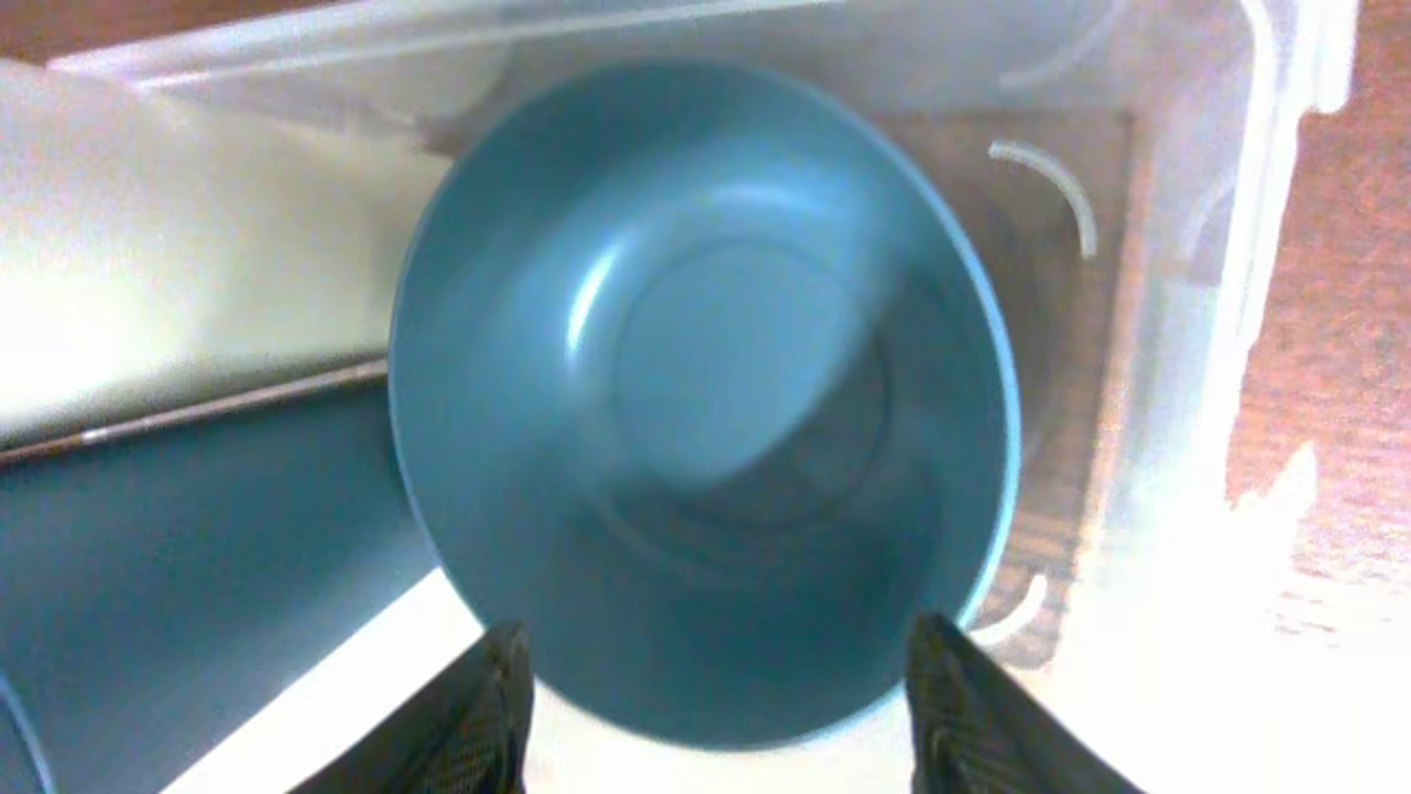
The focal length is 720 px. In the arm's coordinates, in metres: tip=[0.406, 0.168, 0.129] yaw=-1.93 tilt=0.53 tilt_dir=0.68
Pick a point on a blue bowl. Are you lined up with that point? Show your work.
Blue bowl: pixel (708, 393)
Where the gripper would land: (893, 454)
Error right in the image ≈ -0.060 m
Error up in the image ≈ 0.012 m
Image right, in the arm's axes = (cos(yaw), sin(yaw)) = (cos(-1.93), sin(-1.93)) = (-0.352, -0.936)
Image up, in the arm's axes = (-sin(yaw), cos(yaw)) = (0.936, -0.352)
Move = error right · image right + error up · image up = -0.060 · (-0.352, -0.936) + 0.012 · (0.936, -0.352) = (0.032, 0.052) m
Goal = tip + move = (0.406, 0.168) + (0.032, 0.052) = (0.438, 0.220) m
Length of the move = √(0.032² + 0.052²) = 0.061 m
Lined up (within 0.02 m)? 0.061 ≥ 0.02, so no
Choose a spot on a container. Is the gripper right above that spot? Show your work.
Container: pixel (1094, 117)
Where the gripper would land: (893, 454)
Error right in the image ≈ 0.043 m
Error up in the image ≈ 0.090 m
Image right, in the arm's axes = (cos(yaw), sin(yaw)) = (cos(-1.93), sin(-1.93)) = (-0.352, -0.936)
Image up, in the arm's axes = (-sin(yaw), cos(yaw)) = (0.936, -0.352)
Move = error right · image right + error up · image up = 0.043 · (-0.352, -0.936) + 0.090 · (0.936, -0.352) = (0.069, -0.072) m
Goal = tip + move = (0.406, 0.168) + (0.069, -0.072) = (0.475, 0.096) m
Length of the move = √(0.069² + (-0.072)²) = 0.100 m
Lined up (within 0.02 m)? 0.100 ≥ 0.02, so no
